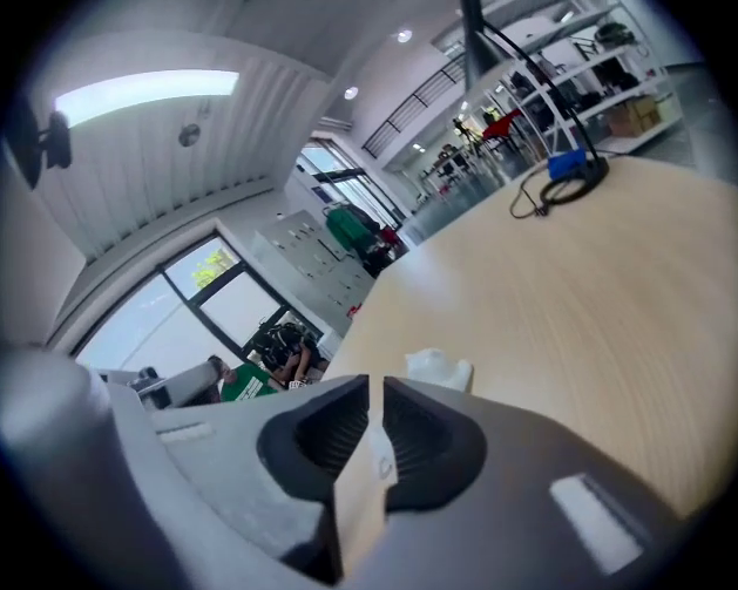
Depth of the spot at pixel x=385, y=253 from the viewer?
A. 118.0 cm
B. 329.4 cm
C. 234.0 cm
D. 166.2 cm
B.
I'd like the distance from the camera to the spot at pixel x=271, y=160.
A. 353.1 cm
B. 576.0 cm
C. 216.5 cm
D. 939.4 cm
C.
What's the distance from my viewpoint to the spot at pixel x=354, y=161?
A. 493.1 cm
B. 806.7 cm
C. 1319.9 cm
A.
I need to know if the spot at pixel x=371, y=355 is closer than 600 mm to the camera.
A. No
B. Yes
B.
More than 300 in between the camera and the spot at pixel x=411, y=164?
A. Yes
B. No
B.
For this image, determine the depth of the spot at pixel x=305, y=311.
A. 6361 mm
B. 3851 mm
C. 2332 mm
C.
